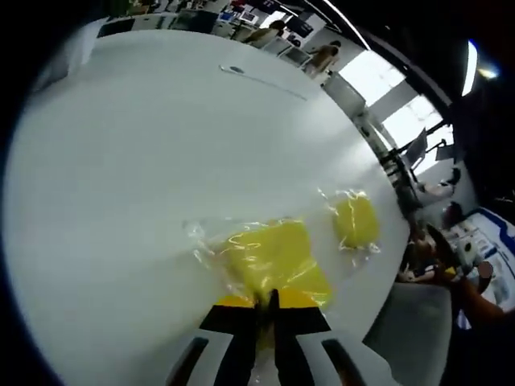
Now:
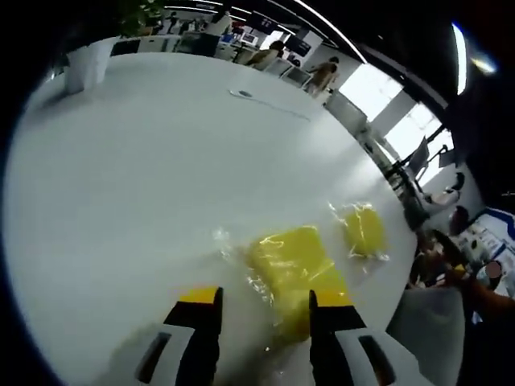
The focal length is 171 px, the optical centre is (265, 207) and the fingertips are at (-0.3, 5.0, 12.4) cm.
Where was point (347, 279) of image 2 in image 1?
[335, 272]
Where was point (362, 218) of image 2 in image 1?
[354, 209]
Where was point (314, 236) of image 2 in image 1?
[300, 230]
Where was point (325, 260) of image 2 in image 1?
[307, 261]
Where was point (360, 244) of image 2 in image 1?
[351, 236]
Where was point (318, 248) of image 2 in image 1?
[303, 242]
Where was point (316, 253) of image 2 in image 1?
[300, 250]
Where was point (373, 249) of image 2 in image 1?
[364, 241]
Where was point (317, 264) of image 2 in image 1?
[298, 263]
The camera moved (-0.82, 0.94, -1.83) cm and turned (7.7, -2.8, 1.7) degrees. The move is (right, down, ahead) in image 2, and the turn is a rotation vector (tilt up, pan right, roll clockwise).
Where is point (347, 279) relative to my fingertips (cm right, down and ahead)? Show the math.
In image 1: (335, 272)
Lens distortion: too large to triangulate
Depth ≈ 19.2 cm
Right of the camera ≈ 10.7 cm
Down from the camera ≈ 9.5 cm
From the fingertips = (right, down, depth) - fingertips = (10.7, 9.5, 19.2) - (-0.3, 5.0, 12.4) = (11.0, 4.5, 6.8) cm
Between the fingers? no
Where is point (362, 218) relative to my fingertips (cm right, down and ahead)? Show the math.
In image 1: (354, 209)
Lens distortion: too large to triangulate
Depth ≈ 22.9 cm
Right of the camera ≈ 14.6 cm
Down from the camera ≈ 1.7 cm
From the fingertips = (right, down, depth) - fingertips = (14.6, 1.7, 22.9) - (-0.3, 5.0, 12.4) = (14.9, -3.3, 10.5) cm
Between the fingers? no
